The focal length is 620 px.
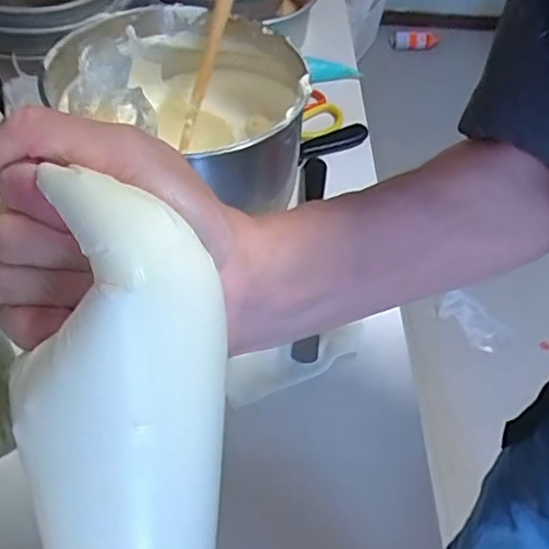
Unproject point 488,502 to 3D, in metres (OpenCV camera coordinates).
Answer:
(0.242, 0.258, 0.692)

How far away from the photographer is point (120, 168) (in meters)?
0.221

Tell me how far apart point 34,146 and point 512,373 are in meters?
1.553

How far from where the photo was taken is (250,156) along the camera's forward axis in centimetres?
50.0

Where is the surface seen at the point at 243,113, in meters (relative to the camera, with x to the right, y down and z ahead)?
(-0.032, -0.169, 0.656)

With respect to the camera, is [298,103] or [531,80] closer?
[531,80]

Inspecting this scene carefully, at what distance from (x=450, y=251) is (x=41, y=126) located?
20.0 cm

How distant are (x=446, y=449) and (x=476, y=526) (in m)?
0.881

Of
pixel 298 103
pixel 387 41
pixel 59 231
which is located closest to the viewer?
pixel 59 231

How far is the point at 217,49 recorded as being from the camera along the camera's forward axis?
64.3cm

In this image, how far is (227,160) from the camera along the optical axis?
19.00 inches

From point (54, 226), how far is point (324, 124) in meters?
0.688

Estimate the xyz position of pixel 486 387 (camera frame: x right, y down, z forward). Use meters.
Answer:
(0.537, 0.287, 1.556)

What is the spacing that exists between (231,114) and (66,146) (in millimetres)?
449

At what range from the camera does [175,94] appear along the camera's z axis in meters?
0.698

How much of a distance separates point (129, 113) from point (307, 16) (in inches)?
31.86

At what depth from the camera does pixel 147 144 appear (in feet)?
0.768

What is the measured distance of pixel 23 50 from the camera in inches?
31.55

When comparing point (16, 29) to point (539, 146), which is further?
point (16, 29)

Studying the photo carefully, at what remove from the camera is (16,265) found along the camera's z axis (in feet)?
0.768

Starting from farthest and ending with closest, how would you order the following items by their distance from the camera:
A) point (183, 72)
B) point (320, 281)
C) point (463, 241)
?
point (183, 72) → point (463, 241) → point (320, 281)

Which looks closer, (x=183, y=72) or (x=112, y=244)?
(x=112, y=244)

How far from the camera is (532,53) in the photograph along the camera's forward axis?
291 millimetres
